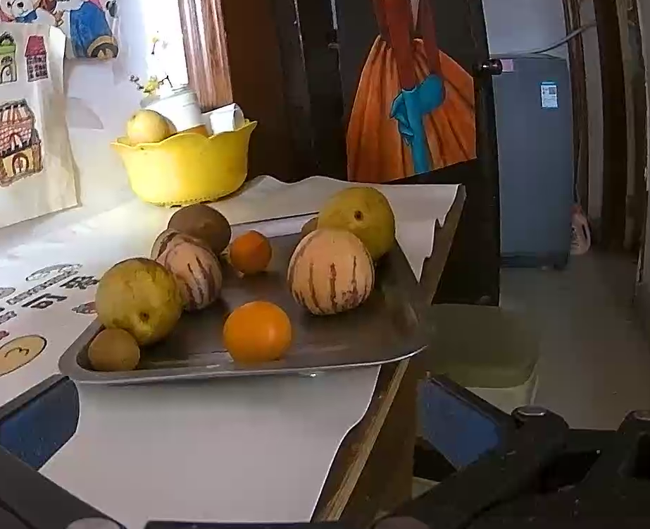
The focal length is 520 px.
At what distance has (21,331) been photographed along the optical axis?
33.1 cm

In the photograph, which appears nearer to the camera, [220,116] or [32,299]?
[32,299]

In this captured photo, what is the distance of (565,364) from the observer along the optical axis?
137.3 centimetres

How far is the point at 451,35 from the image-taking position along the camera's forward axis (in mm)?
1307

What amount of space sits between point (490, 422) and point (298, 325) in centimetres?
21.9

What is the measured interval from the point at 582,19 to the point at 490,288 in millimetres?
1397

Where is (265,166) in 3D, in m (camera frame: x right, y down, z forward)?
(-0.101, -0.167, 0.888)

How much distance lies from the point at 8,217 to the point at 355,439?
1.767 ft

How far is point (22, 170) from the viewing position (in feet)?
1.875

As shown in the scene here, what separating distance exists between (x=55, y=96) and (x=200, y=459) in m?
0.601

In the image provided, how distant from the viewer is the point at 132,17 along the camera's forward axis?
0.738 m

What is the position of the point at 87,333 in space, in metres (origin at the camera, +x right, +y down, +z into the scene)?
(-0.143, 0.043, 0.296)

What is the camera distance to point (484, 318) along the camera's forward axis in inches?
35.41

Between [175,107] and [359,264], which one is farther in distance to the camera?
[175,107]

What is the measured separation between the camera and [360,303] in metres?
0.317

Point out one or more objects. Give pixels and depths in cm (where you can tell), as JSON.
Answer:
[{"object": "tray", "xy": [355, 345]}, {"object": "small tan-brown fruit", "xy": [114, 349], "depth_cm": 26.1}]

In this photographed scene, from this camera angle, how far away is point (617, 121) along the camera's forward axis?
2049 mm
